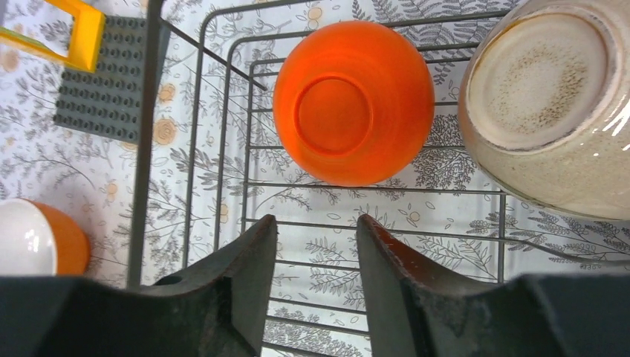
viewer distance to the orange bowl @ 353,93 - 17.6 centimetres
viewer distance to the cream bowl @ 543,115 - 12.9 centimetres
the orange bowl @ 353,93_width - 10.0 centimetres
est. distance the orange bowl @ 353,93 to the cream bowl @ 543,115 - 8.9 centimetres
